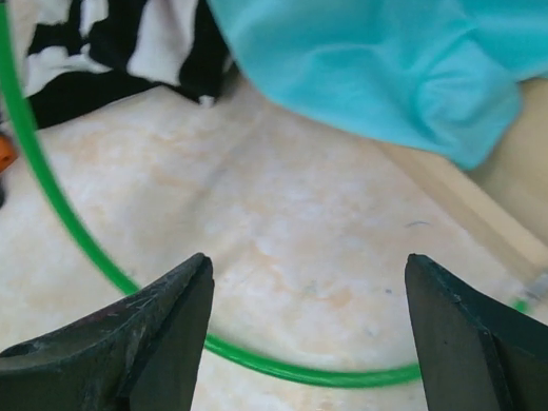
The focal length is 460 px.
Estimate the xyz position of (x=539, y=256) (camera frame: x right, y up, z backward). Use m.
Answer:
(0.166, -0.032, -0.268)

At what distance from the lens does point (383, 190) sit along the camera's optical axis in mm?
374

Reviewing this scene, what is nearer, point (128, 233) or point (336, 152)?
point (336, 152)

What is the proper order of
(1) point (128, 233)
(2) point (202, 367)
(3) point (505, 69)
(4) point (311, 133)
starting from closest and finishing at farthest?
(3) point (505, 69) < (2) point (202, 367) < (4) point (311, 133) < (1) point (128, 233)

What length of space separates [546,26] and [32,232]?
20.27 inches

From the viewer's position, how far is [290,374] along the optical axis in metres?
0.348

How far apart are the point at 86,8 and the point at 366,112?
0.312 metres

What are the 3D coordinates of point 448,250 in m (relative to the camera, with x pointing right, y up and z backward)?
(0.135, -0.035, -0.339)

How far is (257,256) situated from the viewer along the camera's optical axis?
0.393 metres

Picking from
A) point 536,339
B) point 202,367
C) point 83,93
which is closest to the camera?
point 536,339

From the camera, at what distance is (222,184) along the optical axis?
43.0 cm

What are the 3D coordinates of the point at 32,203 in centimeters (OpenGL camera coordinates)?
(-25.0, 0.2, -50.4)

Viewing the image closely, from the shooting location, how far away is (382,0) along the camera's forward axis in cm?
33.4

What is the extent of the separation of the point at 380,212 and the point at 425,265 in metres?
0.248

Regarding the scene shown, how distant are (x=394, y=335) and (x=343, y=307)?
0.147 feet

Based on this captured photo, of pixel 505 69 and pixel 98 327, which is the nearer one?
pixel 98 327

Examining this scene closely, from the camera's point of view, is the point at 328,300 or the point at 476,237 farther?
the point at 328,300

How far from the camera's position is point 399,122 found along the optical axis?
32.6 centimetres

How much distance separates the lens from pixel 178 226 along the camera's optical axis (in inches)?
17.00

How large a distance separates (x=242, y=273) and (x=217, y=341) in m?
0.059

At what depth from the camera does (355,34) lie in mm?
356

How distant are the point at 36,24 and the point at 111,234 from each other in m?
0.310

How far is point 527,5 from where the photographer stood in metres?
0.338
